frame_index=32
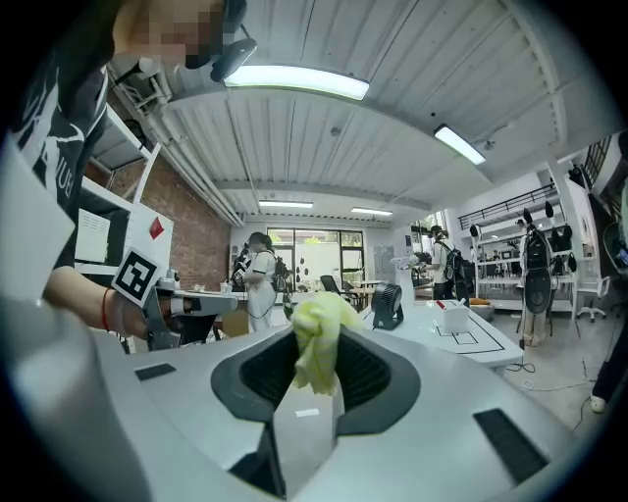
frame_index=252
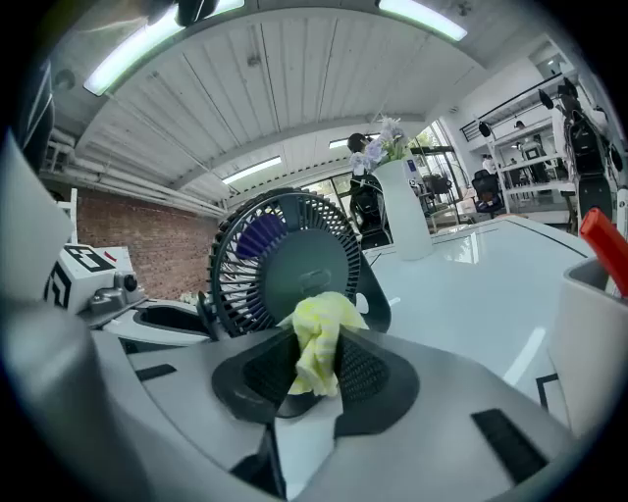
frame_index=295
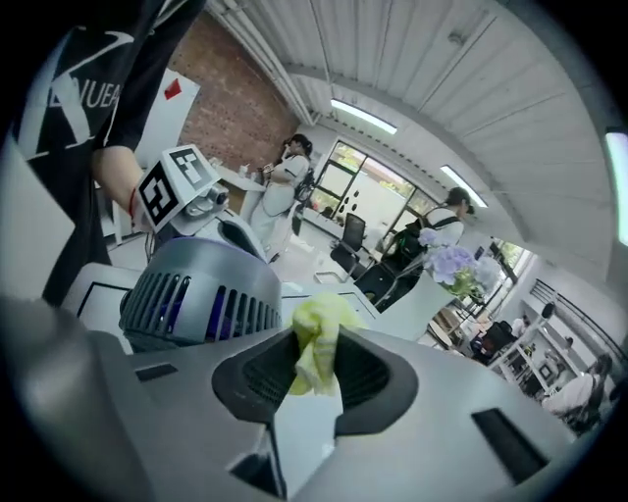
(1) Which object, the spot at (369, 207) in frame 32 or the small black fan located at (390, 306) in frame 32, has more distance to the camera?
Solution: spot at (369, 207) in frame 32
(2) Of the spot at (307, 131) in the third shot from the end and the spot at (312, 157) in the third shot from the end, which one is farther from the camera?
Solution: spot at (312, 157) in the third shot from the end
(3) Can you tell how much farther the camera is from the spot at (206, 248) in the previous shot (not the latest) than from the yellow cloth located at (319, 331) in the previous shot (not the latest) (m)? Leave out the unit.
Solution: 2.96
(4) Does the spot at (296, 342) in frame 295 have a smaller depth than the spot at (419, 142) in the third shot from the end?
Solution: yep
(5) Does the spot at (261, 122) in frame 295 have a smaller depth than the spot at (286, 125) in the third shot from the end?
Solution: nope
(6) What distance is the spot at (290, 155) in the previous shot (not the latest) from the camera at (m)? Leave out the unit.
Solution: 3.02
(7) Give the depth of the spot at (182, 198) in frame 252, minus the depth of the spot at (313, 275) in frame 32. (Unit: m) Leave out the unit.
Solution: -2.65
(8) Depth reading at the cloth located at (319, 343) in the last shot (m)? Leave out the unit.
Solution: 0.08
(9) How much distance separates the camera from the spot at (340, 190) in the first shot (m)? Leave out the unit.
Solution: 3.11
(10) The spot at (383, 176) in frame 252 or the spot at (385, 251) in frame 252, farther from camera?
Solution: spot at (385, 251) in frame 252
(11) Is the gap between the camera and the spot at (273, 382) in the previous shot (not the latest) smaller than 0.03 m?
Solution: nope
